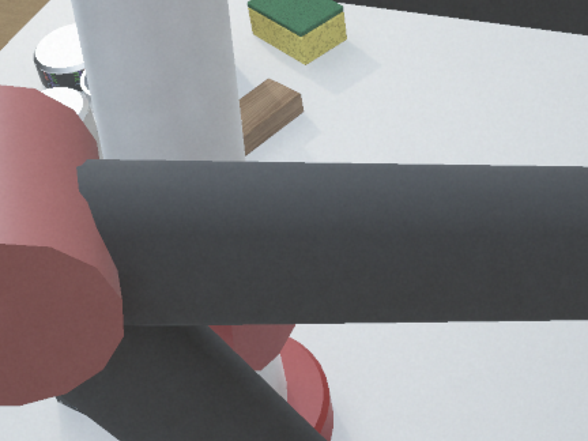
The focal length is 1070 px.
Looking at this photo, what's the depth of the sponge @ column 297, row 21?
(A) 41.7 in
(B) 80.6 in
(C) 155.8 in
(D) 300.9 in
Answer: A
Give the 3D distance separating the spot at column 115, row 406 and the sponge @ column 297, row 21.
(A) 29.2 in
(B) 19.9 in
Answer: A
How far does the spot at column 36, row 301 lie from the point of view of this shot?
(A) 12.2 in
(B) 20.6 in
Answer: A
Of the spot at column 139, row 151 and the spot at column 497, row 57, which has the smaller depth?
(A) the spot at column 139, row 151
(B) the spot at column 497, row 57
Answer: A
